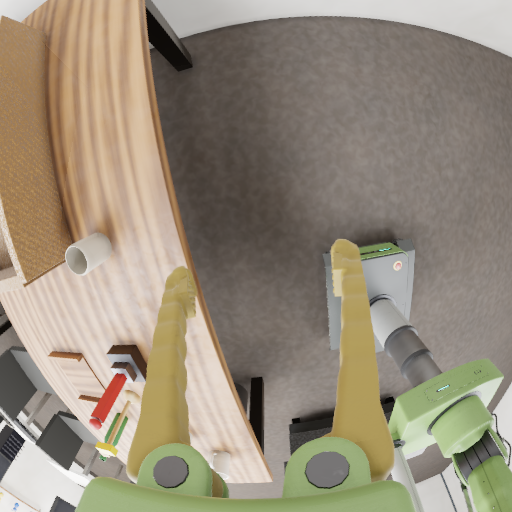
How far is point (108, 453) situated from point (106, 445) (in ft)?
0.075

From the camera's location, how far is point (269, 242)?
4.171 ft

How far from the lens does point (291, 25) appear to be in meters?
0.872

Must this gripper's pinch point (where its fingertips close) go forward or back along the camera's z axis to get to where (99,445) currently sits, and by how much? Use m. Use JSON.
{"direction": "forward", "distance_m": 0.215}

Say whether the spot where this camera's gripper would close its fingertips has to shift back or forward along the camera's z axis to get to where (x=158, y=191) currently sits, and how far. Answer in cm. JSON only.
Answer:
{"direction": "forward", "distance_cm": 29.6}

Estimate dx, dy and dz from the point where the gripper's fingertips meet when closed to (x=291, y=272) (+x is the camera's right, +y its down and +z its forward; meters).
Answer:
(0.186, 0.080, 1.152)

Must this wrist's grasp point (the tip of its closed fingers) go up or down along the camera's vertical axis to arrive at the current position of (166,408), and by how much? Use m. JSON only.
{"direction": "down", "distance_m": 0.037}

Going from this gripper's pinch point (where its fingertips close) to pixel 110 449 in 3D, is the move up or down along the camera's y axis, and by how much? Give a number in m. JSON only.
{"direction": "down", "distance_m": 0.439}

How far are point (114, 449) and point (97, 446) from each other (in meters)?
0.045

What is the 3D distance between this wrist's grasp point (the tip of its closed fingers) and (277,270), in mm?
1157

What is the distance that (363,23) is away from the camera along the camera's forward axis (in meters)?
0.832

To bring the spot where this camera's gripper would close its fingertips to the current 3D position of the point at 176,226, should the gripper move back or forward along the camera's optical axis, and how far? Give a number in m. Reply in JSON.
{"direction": "forward", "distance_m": 0.322}

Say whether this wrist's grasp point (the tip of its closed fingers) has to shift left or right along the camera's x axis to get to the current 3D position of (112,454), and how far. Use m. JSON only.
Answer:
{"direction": "left", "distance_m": 0.341}

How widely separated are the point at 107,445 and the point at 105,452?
0.025m

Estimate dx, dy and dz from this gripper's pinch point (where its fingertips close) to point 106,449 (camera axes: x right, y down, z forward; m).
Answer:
(-0.352, 0.441, 0.208)

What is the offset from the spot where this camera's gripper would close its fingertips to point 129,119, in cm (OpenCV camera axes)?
(-26.6, -29.1, 24.3)

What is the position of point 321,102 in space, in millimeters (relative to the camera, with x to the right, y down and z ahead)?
(317, -744, 1022)

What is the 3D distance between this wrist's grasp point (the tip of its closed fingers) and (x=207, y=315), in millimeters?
463

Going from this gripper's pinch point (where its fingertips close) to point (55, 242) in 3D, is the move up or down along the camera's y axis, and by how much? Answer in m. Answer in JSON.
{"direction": "up", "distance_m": 0.040}

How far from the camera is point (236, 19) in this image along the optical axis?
0.830 m
